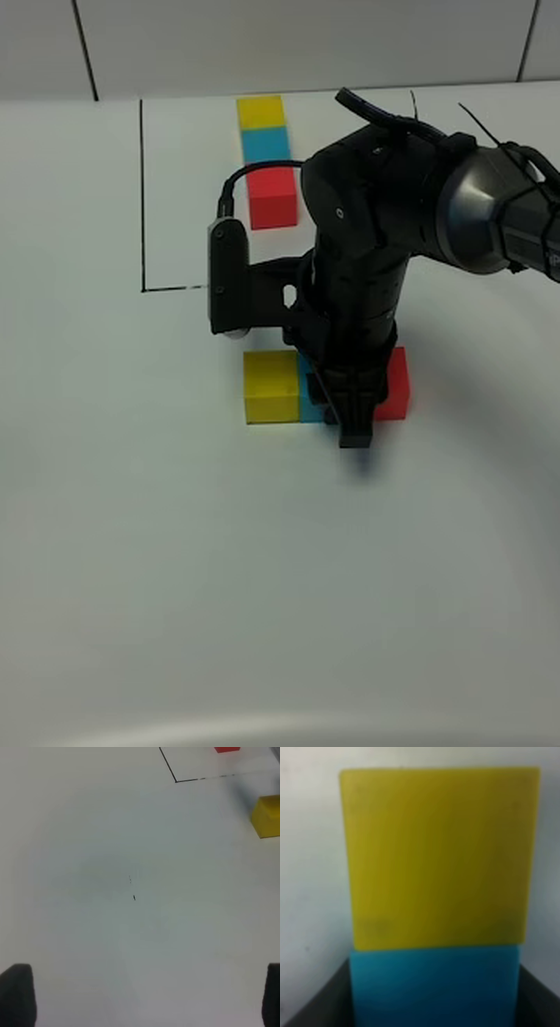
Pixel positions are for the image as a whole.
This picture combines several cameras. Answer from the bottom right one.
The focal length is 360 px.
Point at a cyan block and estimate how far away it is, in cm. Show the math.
Position in the image: (435, 986)
Opposite edges: (351, 985), (517, 985)
Size in the image = 517 - 351 = 166 px
Physical size ≈ 4.5 cm
Distance from the camera = focal length × physical size / size in the image = 360 × 4.5 / 166 = 9.8 cm
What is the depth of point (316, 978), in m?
0.13
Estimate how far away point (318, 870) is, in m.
0.12
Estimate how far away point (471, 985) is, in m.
0.10
